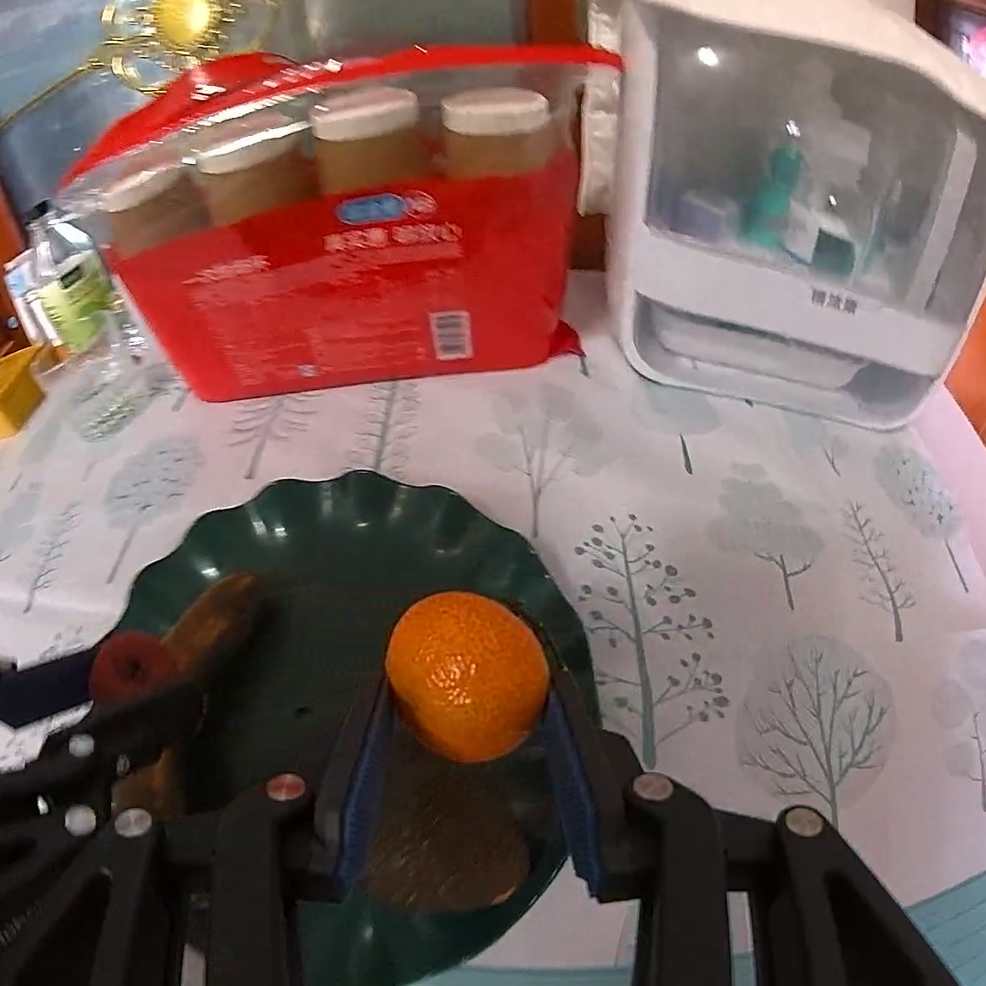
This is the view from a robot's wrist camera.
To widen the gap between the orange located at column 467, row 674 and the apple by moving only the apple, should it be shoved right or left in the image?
left
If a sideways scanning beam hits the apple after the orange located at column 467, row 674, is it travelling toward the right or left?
left
